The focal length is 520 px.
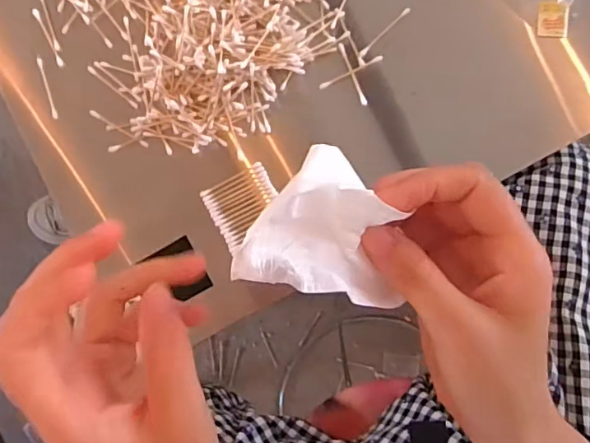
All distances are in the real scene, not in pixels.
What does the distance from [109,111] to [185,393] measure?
0.434 meters

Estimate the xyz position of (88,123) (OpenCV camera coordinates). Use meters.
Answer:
(-0.225, -0.107, 0.569)

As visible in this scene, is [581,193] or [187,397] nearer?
[187,397]

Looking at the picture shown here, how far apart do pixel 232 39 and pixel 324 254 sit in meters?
0.381

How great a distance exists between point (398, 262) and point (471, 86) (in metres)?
0.551

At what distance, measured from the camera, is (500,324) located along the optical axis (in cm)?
21.1

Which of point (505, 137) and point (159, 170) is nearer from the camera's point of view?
point (159, 170)

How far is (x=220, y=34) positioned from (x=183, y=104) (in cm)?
8.1

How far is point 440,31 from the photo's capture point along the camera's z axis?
0.714 meters

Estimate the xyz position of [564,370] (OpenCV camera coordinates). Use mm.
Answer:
(246, 135, 472)

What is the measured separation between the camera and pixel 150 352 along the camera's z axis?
0.210 metres

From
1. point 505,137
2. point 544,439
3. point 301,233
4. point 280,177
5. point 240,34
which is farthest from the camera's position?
point 505,137

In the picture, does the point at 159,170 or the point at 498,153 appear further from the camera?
the point at 498,153

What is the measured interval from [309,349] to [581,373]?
0.636m

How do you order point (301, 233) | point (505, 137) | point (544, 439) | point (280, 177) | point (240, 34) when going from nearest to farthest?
1. point (301, 233)
2. point (544, 439)
3. point (240, 34)
4. point (280, 177)
5. point (505, 137)

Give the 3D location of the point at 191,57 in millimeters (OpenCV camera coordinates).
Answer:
(-108, -171, 542)

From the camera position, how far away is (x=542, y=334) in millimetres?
220

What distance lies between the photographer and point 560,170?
548mm

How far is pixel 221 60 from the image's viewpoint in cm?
52.6

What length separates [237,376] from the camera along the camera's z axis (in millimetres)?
1039

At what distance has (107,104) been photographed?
0.569 metres

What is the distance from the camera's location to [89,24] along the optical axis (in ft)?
1.893

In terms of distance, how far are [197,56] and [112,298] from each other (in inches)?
14.19
